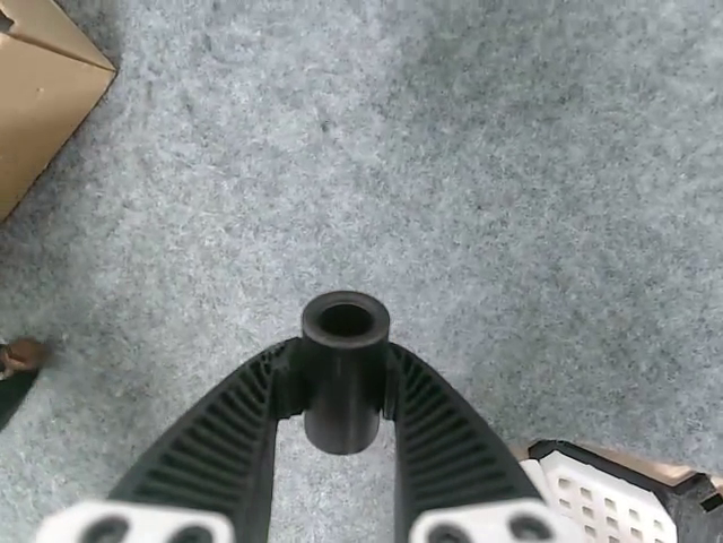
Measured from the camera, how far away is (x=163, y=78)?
25.7 centimetres

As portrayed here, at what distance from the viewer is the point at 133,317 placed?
276 mm

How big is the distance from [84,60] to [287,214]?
0.379 feet

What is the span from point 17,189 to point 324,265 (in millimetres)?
171

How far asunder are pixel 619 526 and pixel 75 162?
1.057ft

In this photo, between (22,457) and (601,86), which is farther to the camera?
(22,457)

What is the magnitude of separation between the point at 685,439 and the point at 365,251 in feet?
0.558

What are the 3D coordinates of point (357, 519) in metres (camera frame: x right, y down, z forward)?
(-0.008, 0.130, 0.268)

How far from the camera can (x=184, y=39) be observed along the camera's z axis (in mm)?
252

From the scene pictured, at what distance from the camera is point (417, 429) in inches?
3.91

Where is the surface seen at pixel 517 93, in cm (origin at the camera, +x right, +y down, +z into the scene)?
(6.5, -7.9, 22.8)

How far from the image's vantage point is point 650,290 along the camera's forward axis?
22.8cm

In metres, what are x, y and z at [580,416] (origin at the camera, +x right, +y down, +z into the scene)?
(0.097, 0.068, 0.240)

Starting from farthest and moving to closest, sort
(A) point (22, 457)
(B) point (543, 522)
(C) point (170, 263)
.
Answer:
(A) point (22, 457), (C) point (170, 263), (B) point (543, 522)

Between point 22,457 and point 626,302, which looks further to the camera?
point 22,457

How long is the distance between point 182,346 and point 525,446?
0.601ft

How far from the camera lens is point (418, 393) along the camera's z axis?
110 millimetres

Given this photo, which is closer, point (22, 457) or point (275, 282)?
point (275, 282)

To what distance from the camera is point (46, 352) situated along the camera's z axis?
289 millimetres

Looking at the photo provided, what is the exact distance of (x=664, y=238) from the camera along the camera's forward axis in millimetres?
224

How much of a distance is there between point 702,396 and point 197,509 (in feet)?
0.758

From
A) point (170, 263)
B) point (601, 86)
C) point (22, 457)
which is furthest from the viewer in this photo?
point (22, 457)

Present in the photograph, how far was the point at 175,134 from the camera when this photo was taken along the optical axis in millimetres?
259
